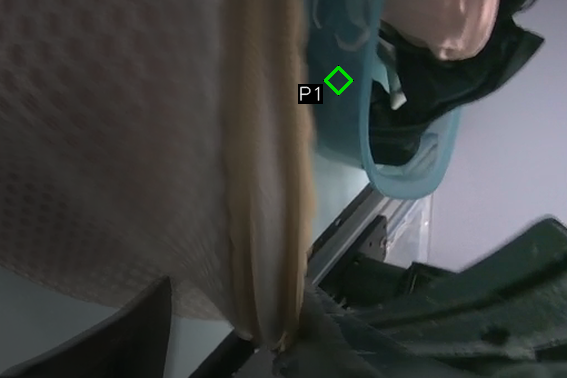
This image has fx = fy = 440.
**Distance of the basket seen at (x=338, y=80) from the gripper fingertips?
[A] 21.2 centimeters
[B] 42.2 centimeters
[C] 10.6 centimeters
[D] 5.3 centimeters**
A

